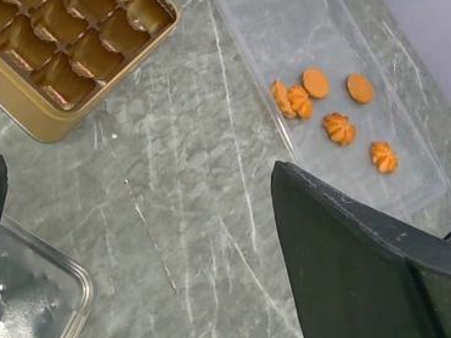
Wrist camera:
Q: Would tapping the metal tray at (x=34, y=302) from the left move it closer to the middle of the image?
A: Yes
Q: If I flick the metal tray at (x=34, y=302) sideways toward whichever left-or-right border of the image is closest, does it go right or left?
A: Left
